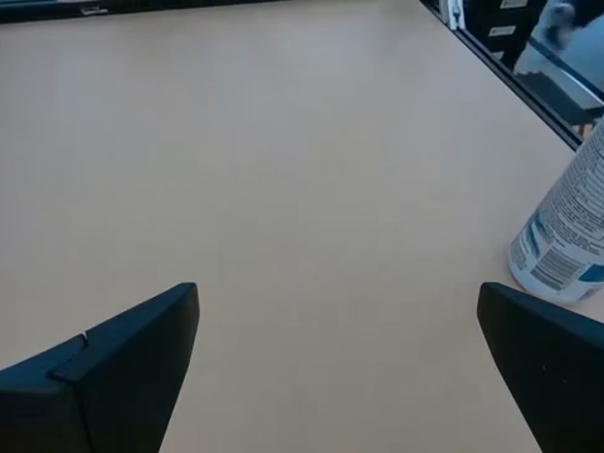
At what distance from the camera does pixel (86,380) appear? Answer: It's roughly 2.4 inches from the lens.
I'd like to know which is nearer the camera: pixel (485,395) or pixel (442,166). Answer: Pixel (485,395), it seems.
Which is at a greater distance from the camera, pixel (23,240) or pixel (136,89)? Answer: Probably pixel (136,89).
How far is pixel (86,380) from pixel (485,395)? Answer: approx 8.6 inches
